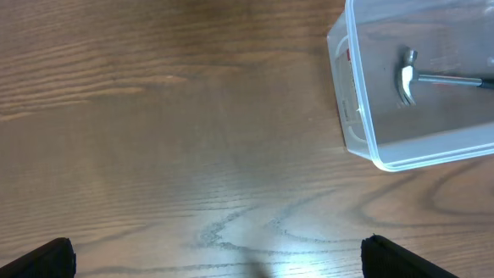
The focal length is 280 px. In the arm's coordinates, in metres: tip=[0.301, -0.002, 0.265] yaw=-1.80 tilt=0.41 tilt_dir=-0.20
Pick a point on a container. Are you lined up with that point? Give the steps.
Container: pixel (363, 127)
Spot straight below the gripper: (231, 169)
Offset right in the picture ~ 0.137 m
Offset up in the picture ~ 0.052 m
Picture right, in the arm's axes = (cos(yaw), sin(yaw)) = (cos(-1.80), sin(-1.80)) = (-0.227, -0.974)
Picture up, in the arm's axes = (-sin(yaw), cos(yaw)) = (0.974, -0.227)
Move = offset right * picture right + offset up * picture up = 0.137 * (-0.227, -0.974) + 0.052 * (0.974, -0.227) = (0.020, -0.145) m
Target = tip + move = (0.301, -0.002) + (0.020, -0.145) = (0.321, -0.147) m
Length of the move = sqrt(0.020**2 + (-0.145)**2) = 0.146 m
Lined up (within 0.02 m)? 0.146 >= 0.02, so no
